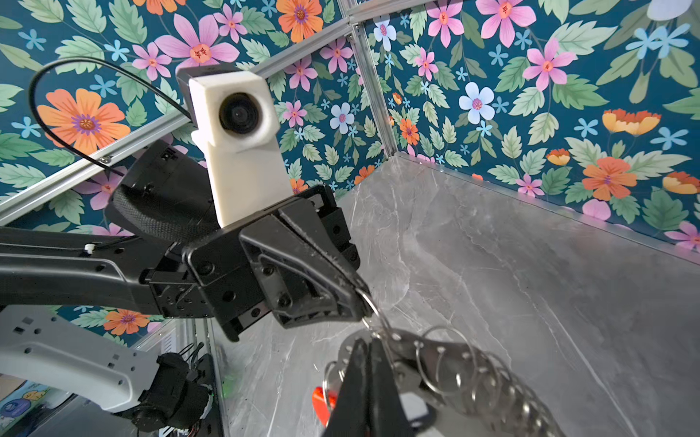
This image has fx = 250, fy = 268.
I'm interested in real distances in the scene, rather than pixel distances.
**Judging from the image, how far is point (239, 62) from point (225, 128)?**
About 58.4 cm

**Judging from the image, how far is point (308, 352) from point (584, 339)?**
About 45.3 cm

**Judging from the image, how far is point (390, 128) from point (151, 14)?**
About 63.8 cm

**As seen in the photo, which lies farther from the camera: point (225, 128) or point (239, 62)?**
Point (239, 62)

